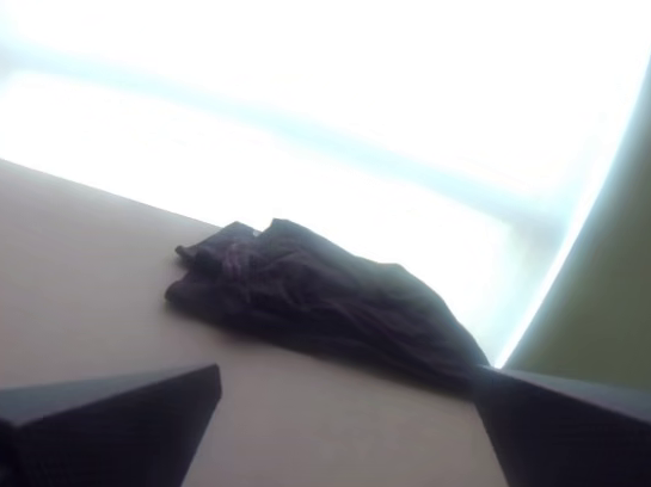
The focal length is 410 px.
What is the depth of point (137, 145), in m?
0.592
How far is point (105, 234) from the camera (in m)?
0.394
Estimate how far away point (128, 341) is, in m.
0.272
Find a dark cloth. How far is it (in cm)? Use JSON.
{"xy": [331, 295], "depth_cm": 41.0}
